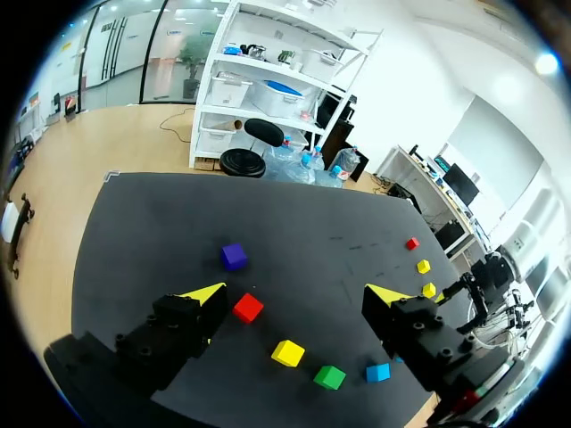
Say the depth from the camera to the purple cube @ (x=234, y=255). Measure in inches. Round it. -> 10
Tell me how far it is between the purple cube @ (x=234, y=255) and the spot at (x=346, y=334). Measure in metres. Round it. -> 0.23
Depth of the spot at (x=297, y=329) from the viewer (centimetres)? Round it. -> 25
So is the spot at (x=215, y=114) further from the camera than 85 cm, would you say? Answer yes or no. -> Yes.
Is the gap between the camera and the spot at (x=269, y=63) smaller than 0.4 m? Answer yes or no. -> No.
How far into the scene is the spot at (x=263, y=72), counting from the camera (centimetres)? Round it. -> 128
